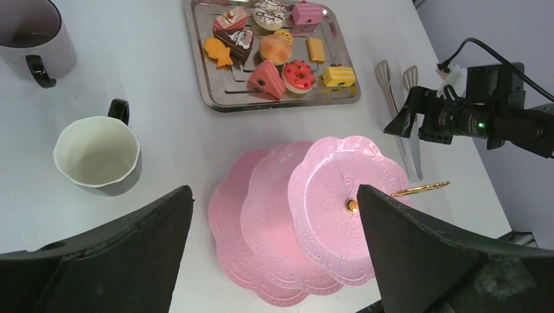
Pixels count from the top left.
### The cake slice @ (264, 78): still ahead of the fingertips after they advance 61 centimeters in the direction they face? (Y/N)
N

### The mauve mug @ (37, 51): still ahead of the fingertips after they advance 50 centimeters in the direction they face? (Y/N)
N

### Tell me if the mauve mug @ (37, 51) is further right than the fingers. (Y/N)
N

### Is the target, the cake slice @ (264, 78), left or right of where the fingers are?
Left, as far as I can tell.

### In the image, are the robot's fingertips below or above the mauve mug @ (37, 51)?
The robot's fingertips appear below the mauve mug @ (37, 51) in the image.

